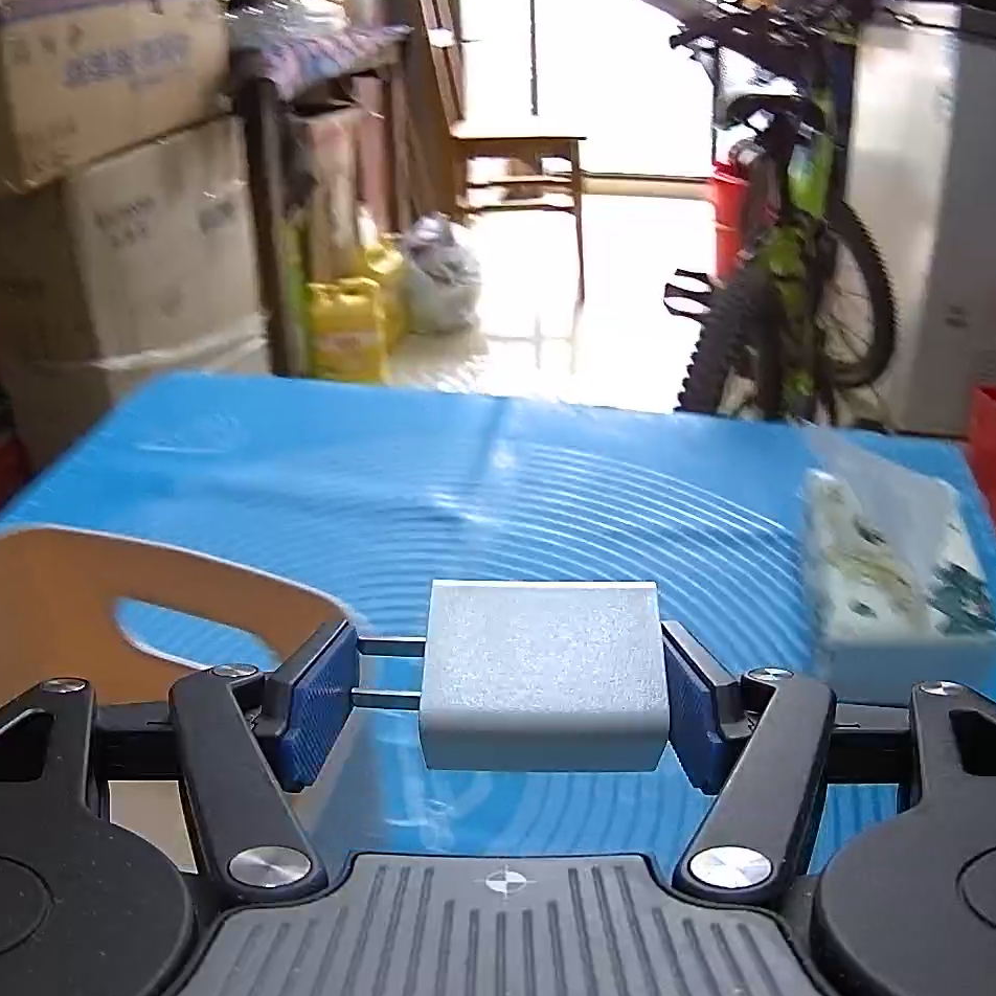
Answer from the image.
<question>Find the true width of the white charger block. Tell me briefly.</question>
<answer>Something like 38 millimetres.</answer>
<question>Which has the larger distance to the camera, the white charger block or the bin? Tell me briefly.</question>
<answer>My answer is the bin.</answer>
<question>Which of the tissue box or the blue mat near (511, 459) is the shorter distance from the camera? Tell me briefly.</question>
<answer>That's the tissue box.</answer>
